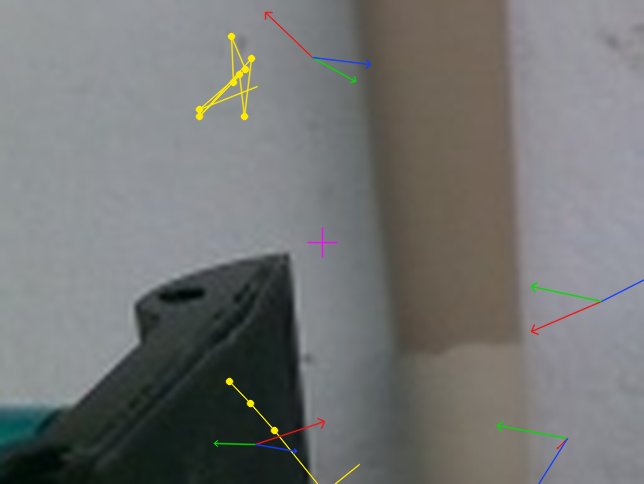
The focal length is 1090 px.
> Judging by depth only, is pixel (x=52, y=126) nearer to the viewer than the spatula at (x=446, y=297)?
No
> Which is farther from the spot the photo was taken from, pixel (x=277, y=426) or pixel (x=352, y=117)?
Pixel (x=352, y=117)
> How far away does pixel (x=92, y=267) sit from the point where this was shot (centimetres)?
Approx. 16.3 cm
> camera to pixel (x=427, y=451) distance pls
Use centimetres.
Approx. 14.0 cm
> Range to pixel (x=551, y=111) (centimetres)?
Approx. 16.8 cm
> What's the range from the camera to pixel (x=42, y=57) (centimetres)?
Approx. 18.7 cm
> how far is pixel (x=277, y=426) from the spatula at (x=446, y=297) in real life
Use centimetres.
Approx. 5.6 cm
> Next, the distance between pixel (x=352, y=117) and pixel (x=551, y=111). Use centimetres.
Approx. 3.1 cm
